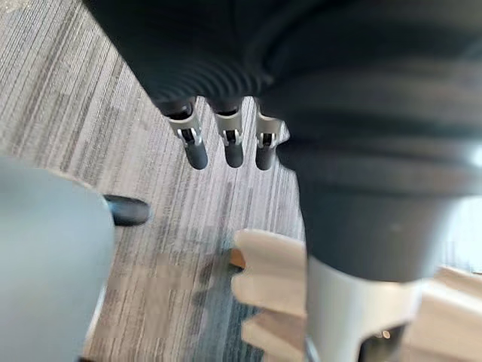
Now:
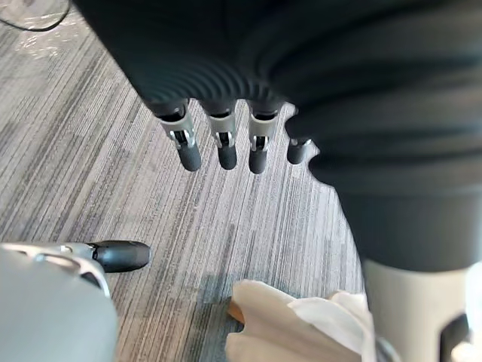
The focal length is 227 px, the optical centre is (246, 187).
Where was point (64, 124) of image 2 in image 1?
[48, 82]
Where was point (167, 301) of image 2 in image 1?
[171, 253]
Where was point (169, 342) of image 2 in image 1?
[176, 289]
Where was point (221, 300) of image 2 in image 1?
[222, 251]
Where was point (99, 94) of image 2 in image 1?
[80, 49]
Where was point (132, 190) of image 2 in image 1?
[126, 149]
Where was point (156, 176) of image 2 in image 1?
[149, 135]
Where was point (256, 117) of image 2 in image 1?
on the gripper
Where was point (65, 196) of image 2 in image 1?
[59, 157]
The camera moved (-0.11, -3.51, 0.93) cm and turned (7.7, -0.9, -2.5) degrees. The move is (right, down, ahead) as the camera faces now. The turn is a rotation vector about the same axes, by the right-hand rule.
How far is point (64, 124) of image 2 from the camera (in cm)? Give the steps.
Same point in image 1: (48, 82)
Lens distortion: small
Corrected for the turn = (48, 82) rotated by (-7.7, 0.9, 2.5) degrees = (68, 110)
Disparity in y = 110 - 124 = -14 px
Pixels from centre = 110 - 187 = -77 px
Depth = (focal length * move down - pixels from centre * move ahead) / disparity = (227 * (-3.51) - (-77) * 0.93) / (-14) = (-796.77 - (-71.61)) / (-14) = -725.16 / (-14) = 51.8 cm
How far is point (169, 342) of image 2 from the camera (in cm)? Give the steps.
Same point in image 1: (176, 289)
Lens distortion: small
Corrected for the turn = (176, 289) rotated by (-7.7, 0.9, 2.5) degrees = (170, 324)
Disparity in y = 324 - 342 = -18 px
Pixels from centre = 324 - 187 = 137 px
Depth = (focal length * move down - pixels from centre * move ahead) / disparity = (227 * (-3.51) - 137 * 0.93) / (-18) = (-796.77 - 127.41) / (-18) = -924.18 / (-18) = 51.3 cm
